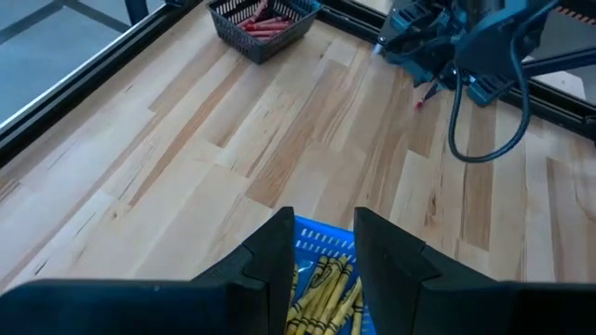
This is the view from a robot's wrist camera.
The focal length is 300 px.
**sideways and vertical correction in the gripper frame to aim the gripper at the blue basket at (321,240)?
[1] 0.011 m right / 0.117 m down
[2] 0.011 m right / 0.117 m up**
[1] 0.011 m right / 0.117 m down

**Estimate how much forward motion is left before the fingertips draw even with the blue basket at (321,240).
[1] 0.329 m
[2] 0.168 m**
[2] 0.168 m

